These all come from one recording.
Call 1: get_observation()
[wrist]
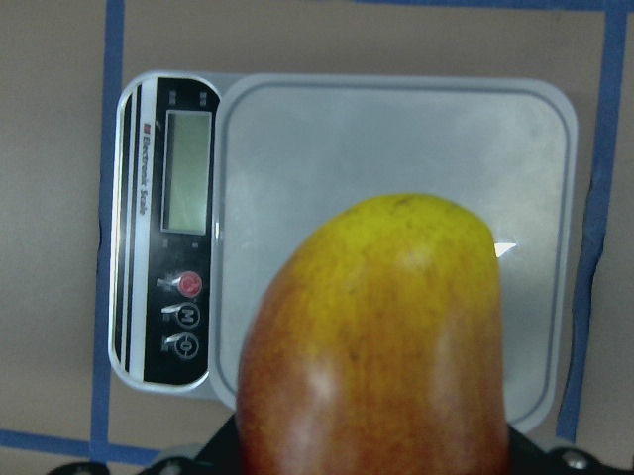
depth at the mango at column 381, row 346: 11.8 cm
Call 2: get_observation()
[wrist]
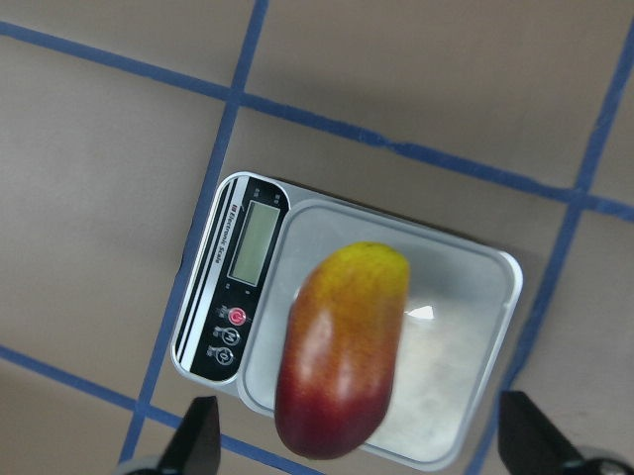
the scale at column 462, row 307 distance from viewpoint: 30.7 cm
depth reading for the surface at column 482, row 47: 32.2 cm
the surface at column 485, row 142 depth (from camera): 32.3 cm
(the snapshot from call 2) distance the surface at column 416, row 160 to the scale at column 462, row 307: 10.7 cm
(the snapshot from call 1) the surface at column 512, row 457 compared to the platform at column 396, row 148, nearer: the surface at column 512, row 457
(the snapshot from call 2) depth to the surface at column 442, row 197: 32.5 cm
